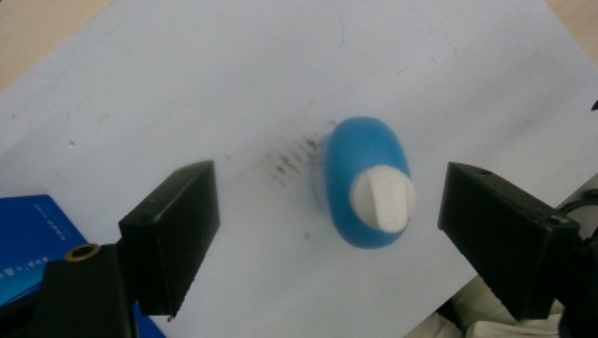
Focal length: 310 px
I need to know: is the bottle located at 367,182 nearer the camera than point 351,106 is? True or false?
True

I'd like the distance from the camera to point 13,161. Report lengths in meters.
0.338 meters

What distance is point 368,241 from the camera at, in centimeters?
18.2 centimeters

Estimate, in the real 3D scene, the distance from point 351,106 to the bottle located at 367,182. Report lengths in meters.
0.208 meters

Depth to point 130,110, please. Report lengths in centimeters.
34.0 centimeters

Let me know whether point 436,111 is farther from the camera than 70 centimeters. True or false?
False

